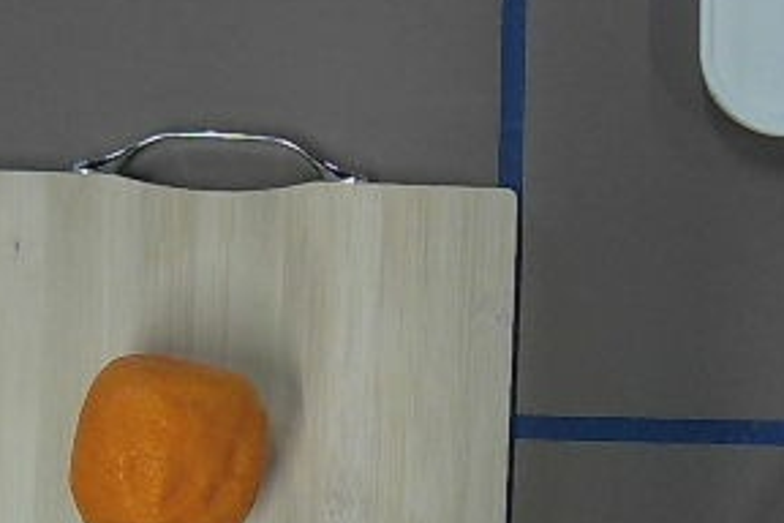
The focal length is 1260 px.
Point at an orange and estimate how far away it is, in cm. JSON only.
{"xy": [172, 445], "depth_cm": 44.2}
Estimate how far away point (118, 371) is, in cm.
46.2
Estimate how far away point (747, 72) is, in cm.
50.6
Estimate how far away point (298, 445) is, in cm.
51.3
